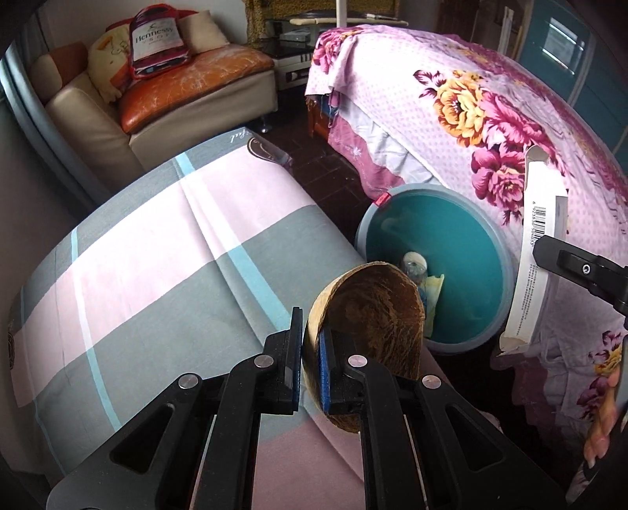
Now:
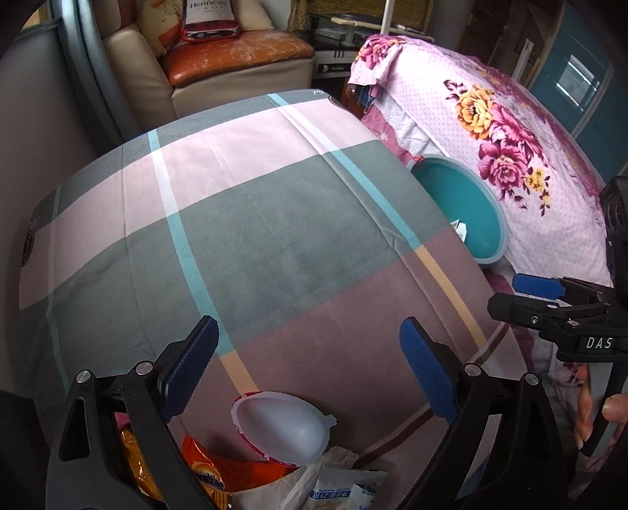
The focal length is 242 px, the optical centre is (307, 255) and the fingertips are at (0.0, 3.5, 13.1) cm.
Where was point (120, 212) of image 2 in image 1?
[59, 336]
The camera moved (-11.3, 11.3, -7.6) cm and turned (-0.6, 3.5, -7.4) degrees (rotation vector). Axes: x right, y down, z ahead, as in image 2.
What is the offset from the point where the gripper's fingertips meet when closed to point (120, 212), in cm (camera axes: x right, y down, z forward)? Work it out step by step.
In image 1: (59, 336)
Lens distortion: too large to triangulate
Estimated depth ≈ 22.4 cm
Right of the camera ≈ -22.6 cm
Down from the camera ≈ -5.2 cm
From the fingertips = (right, down, depth) - fingertips = (-22.6, -5.2, 22.4) - (0.0, 3.5, 13.1) = (-22.6, -8.7, 9.3) cm
Is that point where the fingertips would close? no
